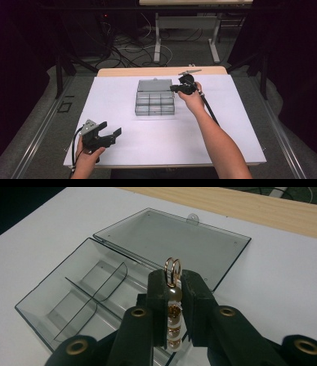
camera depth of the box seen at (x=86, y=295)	242 mm.
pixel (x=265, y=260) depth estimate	217 mm.
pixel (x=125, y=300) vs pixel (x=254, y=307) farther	Pixel (x=125, y=300).
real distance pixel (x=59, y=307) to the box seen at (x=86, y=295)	41 mm.
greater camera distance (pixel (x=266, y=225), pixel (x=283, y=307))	Pixel (x=266, y=225).
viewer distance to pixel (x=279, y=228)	263 mm.
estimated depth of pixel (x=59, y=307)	243 mm.
